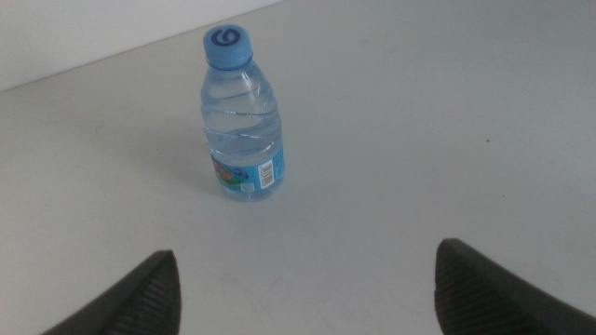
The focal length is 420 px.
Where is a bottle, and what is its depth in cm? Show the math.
Pixel: (241, 117)
Opposite edges: (202, 118), (276, 101)
Apparent size = sqrt((276 - 202)^2 + (118 - 101)^2) = 76 px
Actual size: about 5.9 cm
Depth = focal length * actual size / apparent size = 420 * 5.9 / 76 = 32.6 cm
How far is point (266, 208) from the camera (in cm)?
38.6
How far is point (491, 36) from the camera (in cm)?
54.2
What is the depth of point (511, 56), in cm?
51.6
